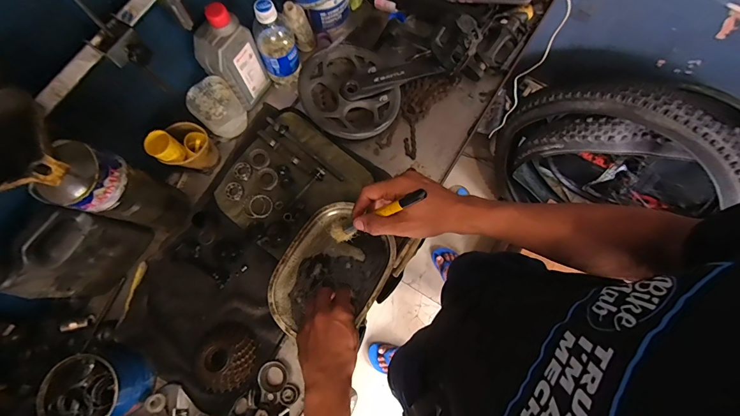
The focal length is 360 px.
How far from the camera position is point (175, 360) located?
1.802ft

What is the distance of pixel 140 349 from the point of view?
547 millimetres

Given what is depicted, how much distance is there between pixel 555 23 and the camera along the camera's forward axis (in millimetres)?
860

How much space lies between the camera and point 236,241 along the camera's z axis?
0.601 metres

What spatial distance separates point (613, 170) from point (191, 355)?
140.6 cm

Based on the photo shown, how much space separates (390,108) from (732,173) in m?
0.856

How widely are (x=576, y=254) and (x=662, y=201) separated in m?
1.203

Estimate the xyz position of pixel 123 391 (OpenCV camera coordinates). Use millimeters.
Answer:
(-345, 257, 500)

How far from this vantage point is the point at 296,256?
56.5 cm

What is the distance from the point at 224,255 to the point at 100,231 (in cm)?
17.3

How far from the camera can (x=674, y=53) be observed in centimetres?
89.2

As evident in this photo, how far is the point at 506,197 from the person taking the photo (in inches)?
54.67

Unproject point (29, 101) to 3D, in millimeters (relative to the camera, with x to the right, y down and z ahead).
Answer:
(-310, -97, 325)

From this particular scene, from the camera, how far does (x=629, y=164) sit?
46.78 inches

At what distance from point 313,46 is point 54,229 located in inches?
19.84

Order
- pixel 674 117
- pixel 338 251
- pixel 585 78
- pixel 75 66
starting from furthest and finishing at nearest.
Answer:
pixel 585 78 → pixel 674 117 → pixel 338 251 → pixel 75 66

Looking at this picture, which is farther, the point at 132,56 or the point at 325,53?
the point at 325,53

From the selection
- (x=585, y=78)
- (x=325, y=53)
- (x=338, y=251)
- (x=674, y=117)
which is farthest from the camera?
(x=585, y=78)

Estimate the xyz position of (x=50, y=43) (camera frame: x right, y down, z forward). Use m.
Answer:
(-0.336, -0.172, 0.374)

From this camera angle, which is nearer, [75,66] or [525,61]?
[75,66]

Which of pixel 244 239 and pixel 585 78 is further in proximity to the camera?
pixel 585 78

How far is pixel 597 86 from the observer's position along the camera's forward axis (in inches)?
43.33

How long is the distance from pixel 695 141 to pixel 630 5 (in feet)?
1.172
